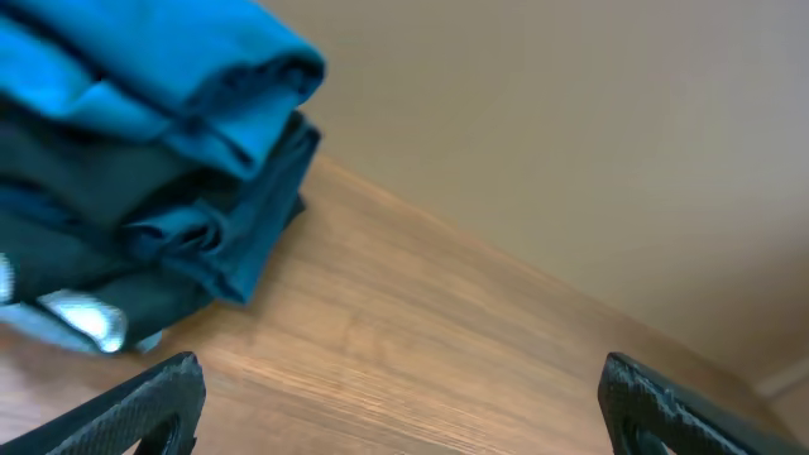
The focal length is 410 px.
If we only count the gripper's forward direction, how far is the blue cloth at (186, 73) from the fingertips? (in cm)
18.9 centimetres.
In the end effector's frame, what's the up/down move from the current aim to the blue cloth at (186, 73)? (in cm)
Up 4.8 centimetres.
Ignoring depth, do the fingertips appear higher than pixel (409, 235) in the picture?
No.
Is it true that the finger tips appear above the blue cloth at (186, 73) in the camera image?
No.
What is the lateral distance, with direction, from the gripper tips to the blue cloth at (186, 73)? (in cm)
Left 13.1 centimetres.
